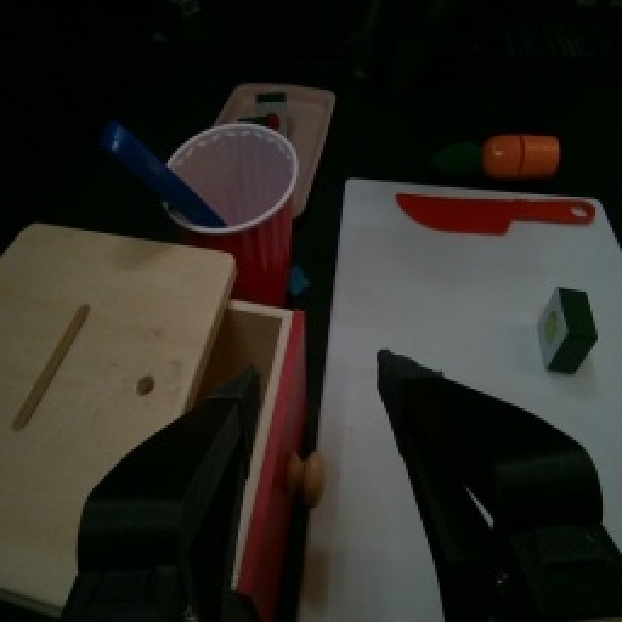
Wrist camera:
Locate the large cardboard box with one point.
Large cardboard box not found
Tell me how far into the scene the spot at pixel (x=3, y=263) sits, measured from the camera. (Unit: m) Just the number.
0.196
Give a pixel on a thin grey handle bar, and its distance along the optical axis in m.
No thin grey handle bar in view
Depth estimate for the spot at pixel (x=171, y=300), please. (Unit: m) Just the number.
0.183
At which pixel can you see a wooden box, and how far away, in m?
(x=98, y=365), 0.166 m
